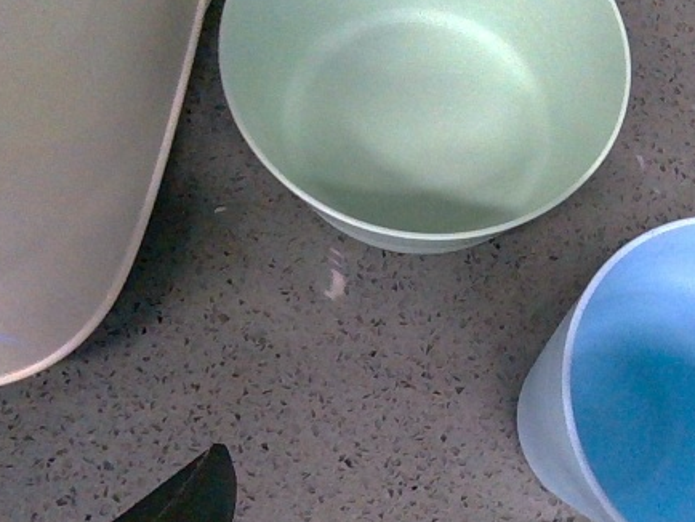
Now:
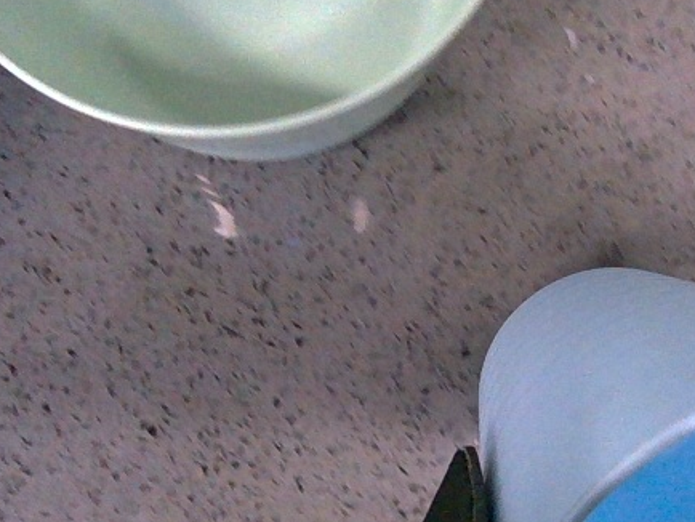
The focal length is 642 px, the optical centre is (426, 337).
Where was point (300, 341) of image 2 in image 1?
[460, 388]
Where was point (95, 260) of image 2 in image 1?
[303, 329]
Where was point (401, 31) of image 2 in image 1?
[525, 159]
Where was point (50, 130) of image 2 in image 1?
[266, 232]
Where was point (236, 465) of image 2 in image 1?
[418, 485]
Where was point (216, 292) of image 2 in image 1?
[396, 352]
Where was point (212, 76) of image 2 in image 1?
[388, 192]
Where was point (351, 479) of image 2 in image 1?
[506, 494]
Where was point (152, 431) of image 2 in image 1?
[353, 460]
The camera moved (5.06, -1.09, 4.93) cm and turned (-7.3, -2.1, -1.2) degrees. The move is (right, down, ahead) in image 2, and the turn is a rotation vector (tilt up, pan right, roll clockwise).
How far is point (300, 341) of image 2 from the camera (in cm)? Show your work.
In image 1: (460, 388)
Lens distortion: small
Without the rotation = (460, 388) rotated by (7.3, 2.1, 1.2) degrees = (483, 307)
Parallax in x = 483 - 300 = 183 px
Pixels from centre = 483 - 426 = 57 px
Depth = (focal length * move right - pixels from centre * move ahead) / parallax = (642 * 5.06 - 57 * 4.93) / 183 = (3248.52 - 281.01) / 183 = 2967.51 / 183 = 16.2 cm
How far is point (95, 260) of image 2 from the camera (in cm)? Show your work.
In image 1: (303, 329)
Lens distortion: small
Without the rotation = (303, 329) rotated by (7.3, 2.1, 1.2) degrees = (327, 245)
Parallax in x = 327 - 95 = 232 px
Pixels from centre = 327 - 426 = -99 px
Depth = (focal length * move right - pixels from centre * move ahead) / parallax = (642 * 5.06 - (-99) * 4.93) / 232 = (3248.52 - (-488.07)) / 232 = 3736.59 / 232 = 16.1 cm
